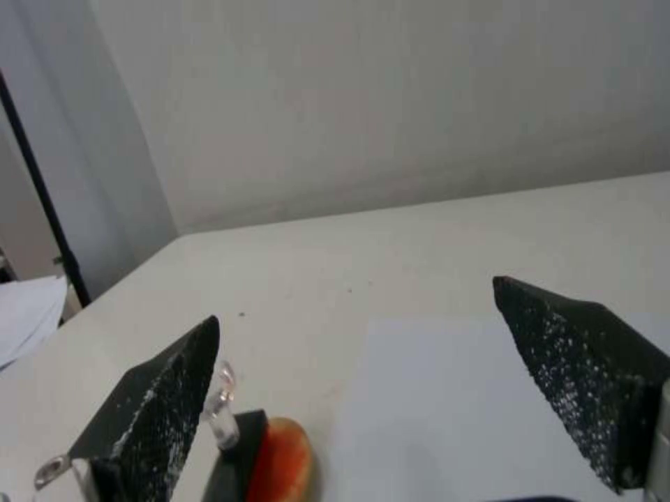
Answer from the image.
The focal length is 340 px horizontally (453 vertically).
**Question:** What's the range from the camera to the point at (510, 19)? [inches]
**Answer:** 14.9 in

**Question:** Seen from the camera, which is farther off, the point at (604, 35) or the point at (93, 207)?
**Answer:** the point at (93, 207)

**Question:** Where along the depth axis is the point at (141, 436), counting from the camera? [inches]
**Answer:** 2.9 in

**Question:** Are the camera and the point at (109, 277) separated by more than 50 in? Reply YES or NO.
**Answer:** NO

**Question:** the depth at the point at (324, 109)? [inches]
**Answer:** 19.6 in

